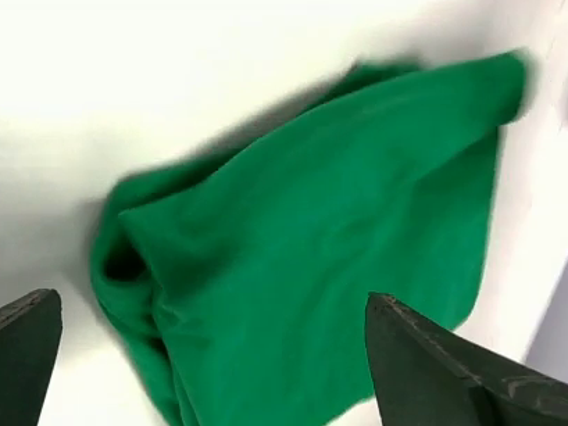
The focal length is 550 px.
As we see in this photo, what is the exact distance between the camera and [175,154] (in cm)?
22.9

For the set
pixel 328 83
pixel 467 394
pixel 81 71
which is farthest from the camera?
pixel 328 83

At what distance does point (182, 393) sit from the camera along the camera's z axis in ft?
0.825

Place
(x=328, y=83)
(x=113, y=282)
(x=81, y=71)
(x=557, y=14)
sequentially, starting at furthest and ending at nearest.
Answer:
1. (x=557, y=14)
2. (x=328, y=83)
3. (x=113, y=282)
4. (x=81, y=71)

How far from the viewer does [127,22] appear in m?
0.193

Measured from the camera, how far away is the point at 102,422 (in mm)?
255

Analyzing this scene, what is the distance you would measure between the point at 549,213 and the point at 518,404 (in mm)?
553

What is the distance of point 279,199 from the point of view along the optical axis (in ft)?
0.743

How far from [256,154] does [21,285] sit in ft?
0.350

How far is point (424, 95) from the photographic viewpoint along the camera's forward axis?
0.258 metres

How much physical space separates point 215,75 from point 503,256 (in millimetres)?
399

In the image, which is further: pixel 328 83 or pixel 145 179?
pixel 328 83

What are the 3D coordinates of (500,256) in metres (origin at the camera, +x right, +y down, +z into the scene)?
(0.201, 0.041, 0.530)

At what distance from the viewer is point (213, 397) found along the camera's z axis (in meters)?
0.255

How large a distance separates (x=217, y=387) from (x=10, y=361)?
15.7cm

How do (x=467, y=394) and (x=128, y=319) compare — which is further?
(x=128, y=319)

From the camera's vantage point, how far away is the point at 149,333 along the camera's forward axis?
0.234 m

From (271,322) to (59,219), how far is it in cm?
11.7

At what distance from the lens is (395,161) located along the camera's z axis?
0.831 ft

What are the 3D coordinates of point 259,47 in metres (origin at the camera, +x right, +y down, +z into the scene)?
(-0.011, -0.071, 0.239)

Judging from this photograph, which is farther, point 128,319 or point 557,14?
point 557,14

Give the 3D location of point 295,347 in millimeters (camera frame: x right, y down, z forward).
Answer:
(6, 72, 290)

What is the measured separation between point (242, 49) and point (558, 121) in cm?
37.0
